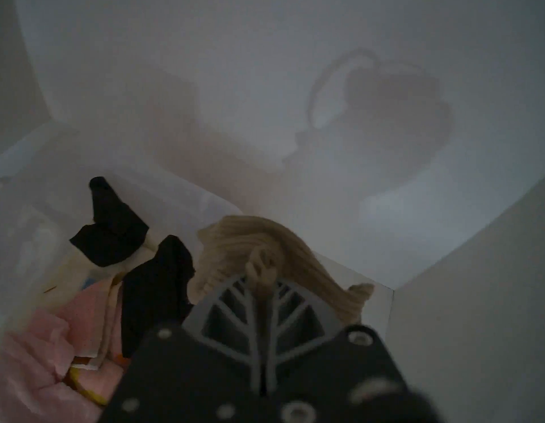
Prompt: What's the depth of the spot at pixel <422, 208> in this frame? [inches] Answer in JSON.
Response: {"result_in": 15.9}

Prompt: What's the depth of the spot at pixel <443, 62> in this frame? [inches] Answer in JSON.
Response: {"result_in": 10.0}

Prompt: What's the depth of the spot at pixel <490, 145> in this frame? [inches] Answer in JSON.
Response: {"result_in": 11.5}

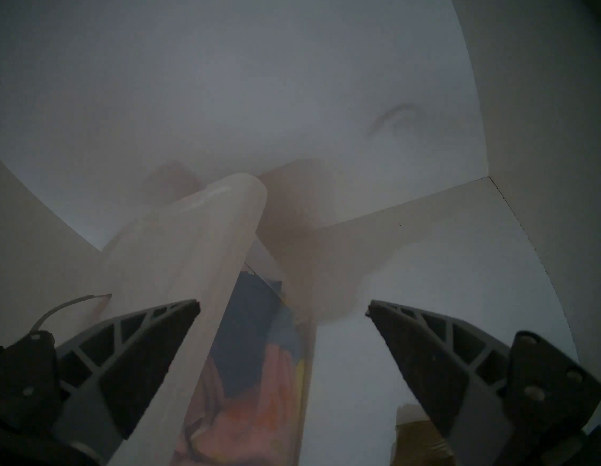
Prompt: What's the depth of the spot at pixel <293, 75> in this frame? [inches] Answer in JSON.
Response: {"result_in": 13.3}

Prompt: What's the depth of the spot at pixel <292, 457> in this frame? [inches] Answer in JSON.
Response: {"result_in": 10.5}

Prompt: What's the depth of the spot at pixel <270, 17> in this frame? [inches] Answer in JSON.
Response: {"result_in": 11.3}

